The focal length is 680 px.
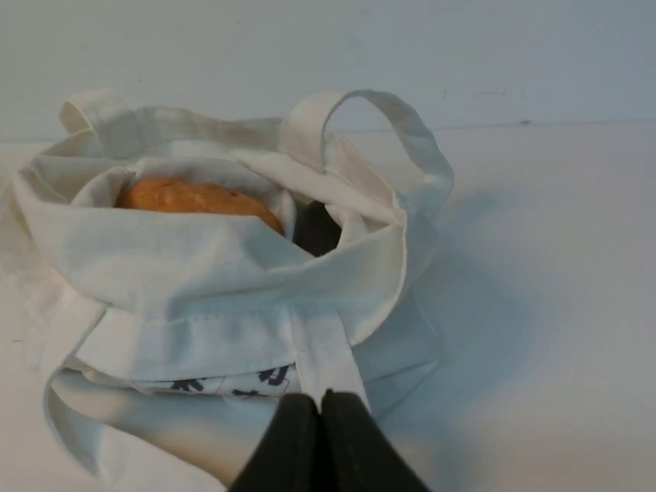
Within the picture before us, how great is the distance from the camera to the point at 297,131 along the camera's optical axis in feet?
1.342

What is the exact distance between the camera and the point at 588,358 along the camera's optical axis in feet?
1.232

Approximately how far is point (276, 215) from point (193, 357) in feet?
0.495

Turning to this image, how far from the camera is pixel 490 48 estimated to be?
1.921 ft

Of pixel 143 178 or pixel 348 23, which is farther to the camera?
pixel 348 23

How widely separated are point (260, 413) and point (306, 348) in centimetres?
6.1

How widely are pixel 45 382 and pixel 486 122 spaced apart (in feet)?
1.508

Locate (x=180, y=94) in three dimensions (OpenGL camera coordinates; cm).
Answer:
(-13.0, 13.3, -59.7)

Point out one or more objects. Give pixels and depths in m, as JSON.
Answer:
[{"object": "bag", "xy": [191, 284], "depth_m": 0.280}]

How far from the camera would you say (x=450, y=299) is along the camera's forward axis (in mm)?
419

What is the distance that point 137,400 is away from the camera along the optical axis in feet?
1.121

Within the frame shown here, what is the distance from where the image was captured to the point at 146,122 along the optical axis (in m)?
0.423

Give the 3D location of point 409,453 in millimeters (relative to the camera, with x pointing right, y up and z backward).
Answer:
(38, -96, -320)

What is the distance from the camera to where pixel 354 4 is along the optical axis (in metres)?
0.556

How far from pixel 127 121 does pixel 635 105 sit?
44.6 cm

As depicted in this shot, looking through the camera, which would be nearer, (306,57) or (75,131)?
(75,131)

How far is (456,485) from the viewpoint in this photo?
30.5 cm

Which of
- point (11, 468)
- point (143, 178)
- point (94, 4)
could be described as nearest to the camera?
point (11, 468)
